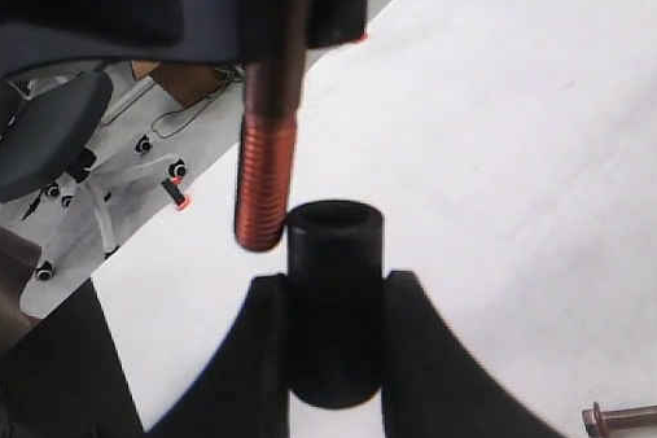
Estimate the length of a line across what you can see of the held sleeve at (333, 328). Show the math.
Physical span: about 3.5 cm
Opposite edges: (333, 408), (335, 200)
Span in pixels = sqrt((335 - 333)^2 + (408 - 200)^2) = 208 px
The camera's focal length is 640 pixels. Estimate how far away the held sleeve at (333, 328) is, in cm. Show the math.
Distance from the camera = focal length * physical span / span in pixels = 640 * 3.5 / 208 = 10.8 cm
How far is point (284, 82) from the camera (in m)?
0.10
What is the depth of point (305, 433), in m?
0.46
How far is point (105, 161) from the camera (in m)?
2.83
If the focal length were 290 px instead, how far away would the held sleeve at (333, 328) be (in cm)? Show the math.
Distance from the camera = focal length * physical span / span in pixels = 290 * 3.5 / 208 = 4.9 cm
